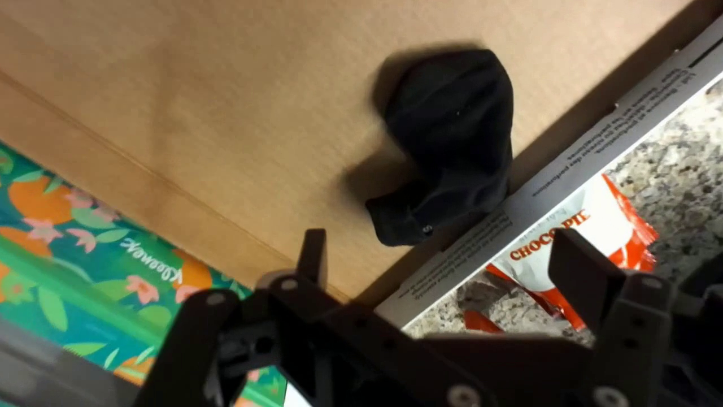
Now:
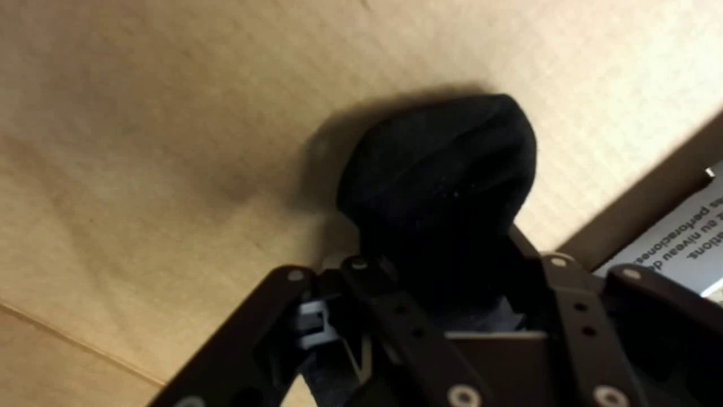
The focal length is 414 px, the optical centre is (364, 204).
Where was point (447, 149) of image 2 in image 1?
[454, 84]
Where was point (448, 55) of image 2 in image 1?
[457, 25]
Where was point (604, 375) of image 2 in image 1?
on the gripper
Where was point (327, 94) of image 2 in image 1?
[384, 47]
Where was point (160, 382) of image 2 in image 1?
[260, 241]
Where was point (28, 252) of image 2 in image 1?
[190, 146]
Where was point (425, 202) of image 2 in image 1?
[440, 117]
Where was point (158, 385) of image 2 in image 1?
[259, 243]
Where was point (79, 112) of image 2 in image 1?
[234, 56]
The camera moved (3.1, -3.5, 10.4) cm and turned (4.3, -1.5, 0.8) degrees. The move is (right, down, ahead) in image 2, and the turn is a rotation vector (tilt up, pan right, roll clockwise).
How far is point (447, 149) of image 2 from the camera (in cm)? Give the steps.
Match in image 1: (454, 84)
Lens distortion: small
Corrected for the turn = (454, 84) rotated by (-4.3, 1.5, -0.8) degrees = (462, 115)
Shift in y = 115 - 149 = -34 px
Pixels from centre = 115 - 204 = -89 px
Depth = (focal length * move down - pixels from centre * move ahead) / shift = (414 * (-3.5) - (-89) * 10.4) / (-34) = (-1449 - (-925.6)) / (-34) = -523.4 / (-34) = 15.4 cm
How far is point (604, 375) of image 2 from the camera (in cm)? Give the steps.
Match in image 1: it moves with the camera, so can't triangulate
Depth by eye ≈ 7.4 cm
